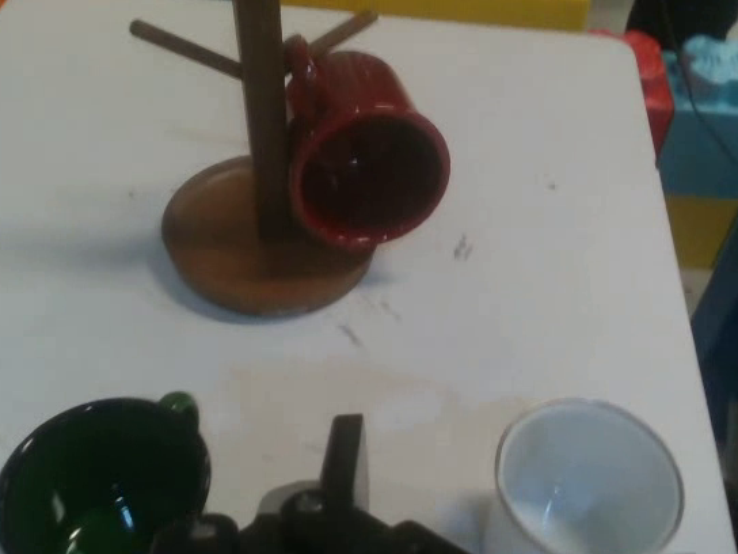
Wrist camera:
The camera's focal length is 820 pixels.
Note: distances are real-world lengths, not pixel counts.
Point [171, 336] and point [101, 346] sit about 41 millimeters from each other.
Looking through the camera, point [338, 147] is about 556 millimeters away.
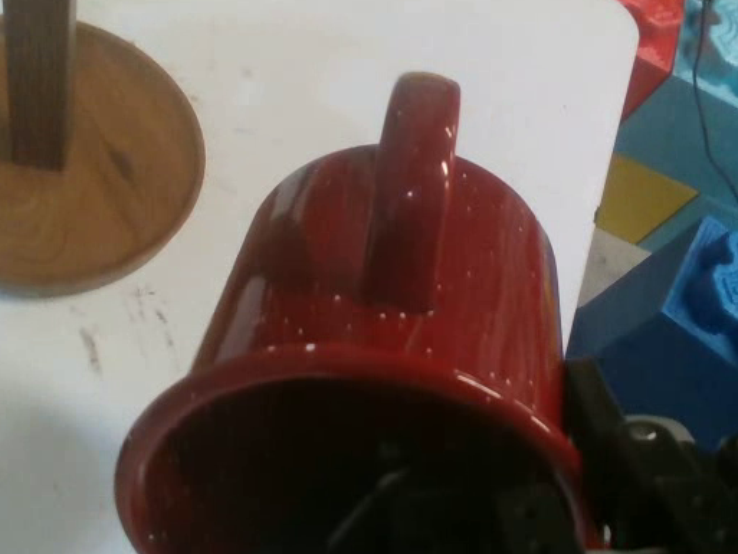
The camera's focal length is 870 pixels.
Point [262, 146] and point [679, 71] sit about 702 millimeters from each other.
Looking through the camera, point [262, 146] is about 471 millimeters away.
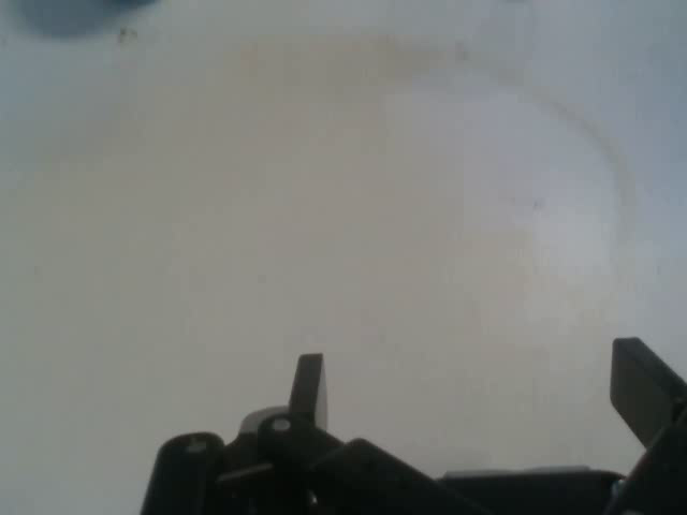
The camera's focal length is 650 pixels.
Point [438, 361] and point [126, 458] sit about 153 millimeters from each other.
Looking through the camera, point [594, 105] is about 343 millimeters away.
